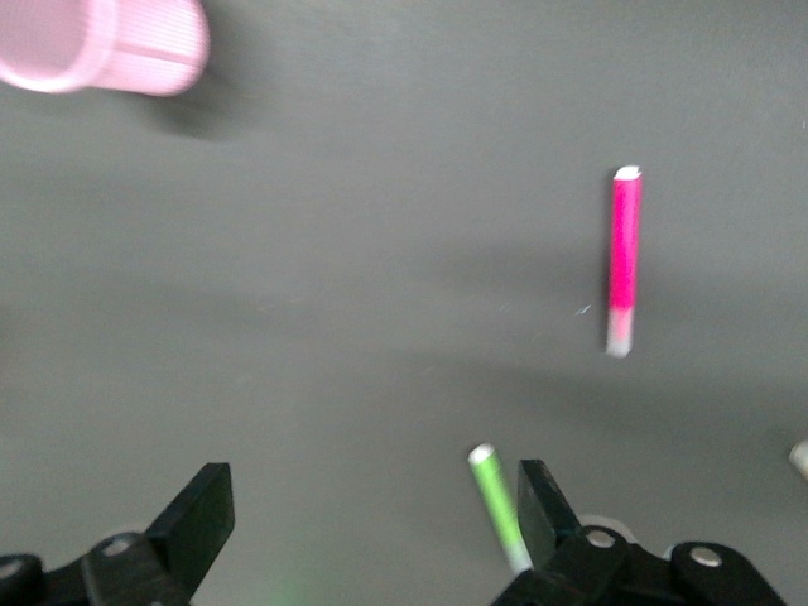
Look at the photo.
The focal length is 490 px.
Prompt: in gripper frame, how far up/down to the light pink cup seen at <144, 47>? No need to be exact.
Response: The up/down offset of the light pink cup seen at <144, 47> from the tool axis, in the gripper's own frame, is 20 centimeters up.

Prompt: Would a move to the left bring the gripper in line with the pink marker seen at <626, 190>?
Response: no

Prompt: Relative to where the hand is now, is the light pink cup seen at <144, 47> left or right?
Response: In this image, the light pink cup seen at <144, 47> sits on the gripper's left.

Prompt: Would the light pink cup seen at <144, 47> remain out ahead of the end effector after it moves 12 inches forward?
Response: no

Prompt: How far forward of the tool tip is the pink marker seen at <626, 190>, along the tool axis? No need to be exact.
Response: For the fingertips to be even with the pink marker seen at <626, 190>, the arm must advance 17 centimeters.

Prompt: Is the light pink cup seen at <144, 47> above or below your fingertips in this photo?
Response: In the photo, the light pink cup seen at <144, 47> is above the fingertips.

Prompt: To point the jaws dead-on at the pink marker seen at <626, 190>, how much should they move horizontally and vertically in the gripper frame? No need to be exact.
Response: Aligning the claw with the pink marker seen at <626, 190> in the gripper frame takes 15 centimeters right and 13 centimeters up.

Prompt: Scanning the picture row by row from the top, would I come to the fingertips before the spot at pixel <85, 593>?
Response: Yes.

